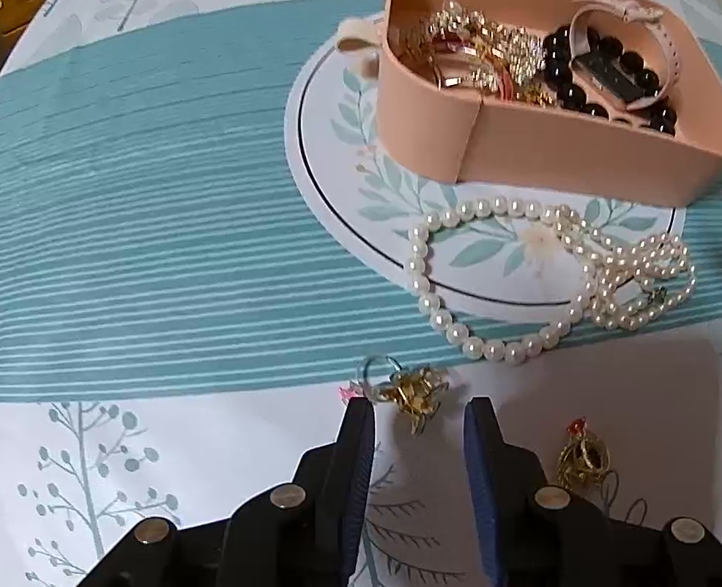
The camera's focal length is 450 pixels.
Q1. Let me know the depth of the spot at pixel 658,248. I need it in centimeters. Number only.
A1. 16.8

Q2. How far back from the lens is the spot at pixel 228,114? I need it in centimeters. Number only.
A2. 19.7

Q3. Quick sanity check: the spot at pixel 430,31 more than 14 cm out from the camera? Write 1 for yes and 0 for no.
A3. 1

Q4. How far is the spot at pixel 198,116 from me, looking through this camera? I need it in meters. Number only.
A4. 0.197

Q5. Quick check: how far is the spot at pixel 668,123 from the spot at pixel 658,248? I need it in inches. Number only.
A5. 3.0

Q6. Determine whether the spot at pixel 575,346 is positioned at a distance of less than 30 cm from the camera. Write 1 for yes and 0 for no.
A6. 1

